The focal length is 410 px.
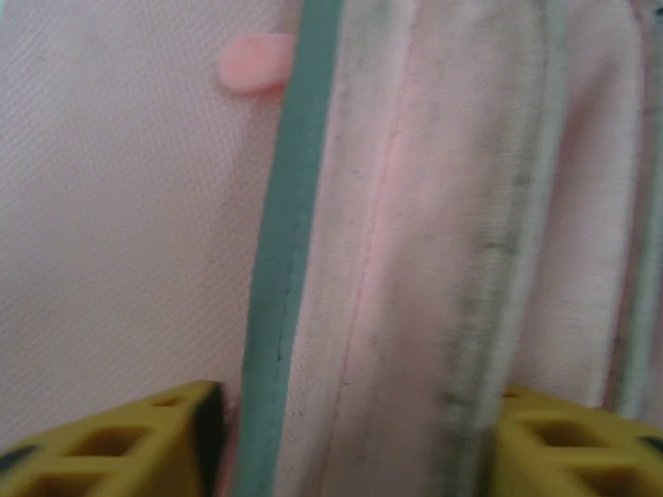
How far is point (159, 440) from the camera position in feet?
0.215

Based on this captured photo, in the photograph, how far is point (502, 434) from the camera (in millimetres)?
66

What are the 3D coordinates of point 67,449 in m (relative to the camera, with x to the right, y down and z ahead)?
(-0.042, 0.032, 0.064)

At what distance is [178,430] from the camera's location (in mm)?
70

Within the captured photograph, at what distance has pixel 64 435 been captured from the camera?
0.068 m

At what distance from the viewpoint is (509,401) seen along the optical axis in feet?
0.246

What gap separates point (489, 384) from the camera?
72mm

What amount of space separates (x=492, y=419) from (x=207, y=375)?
66 millimetres

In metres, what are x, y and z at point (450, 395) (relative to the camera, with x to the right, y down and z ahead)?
(0.022, 0.027, 0.074)

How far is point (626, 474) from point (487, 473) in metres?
0.022

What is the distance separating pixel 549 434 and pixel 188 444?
0.215 ft

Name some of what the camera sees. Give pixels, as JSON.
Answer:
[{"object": "teal strip", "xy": [280, 258]}]

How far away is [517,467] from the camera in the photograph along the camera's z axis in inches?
2.41

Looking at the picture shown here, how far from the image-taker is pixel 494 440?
2.69 inches

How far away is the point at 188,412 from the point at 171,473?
11mm
